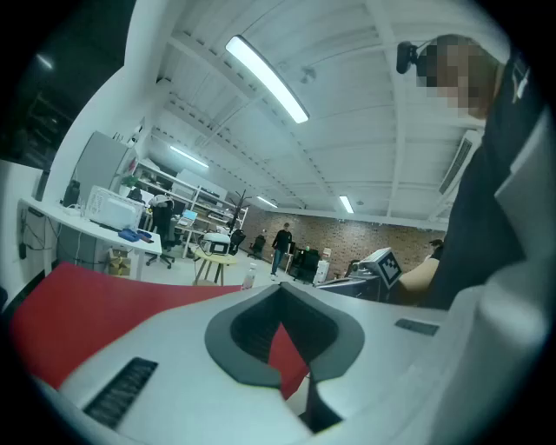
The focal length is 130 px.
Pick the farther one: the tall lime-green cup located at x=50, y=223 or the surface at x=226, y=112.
Tall lime-green cup not visible

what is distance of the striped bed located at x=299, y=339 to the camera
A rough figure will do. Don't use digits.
Striped bed not visible

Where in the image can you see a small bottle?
x=249, y=278

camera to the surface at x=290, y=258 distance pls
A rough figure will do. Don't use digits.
Four hundred ninety-seven centimetres

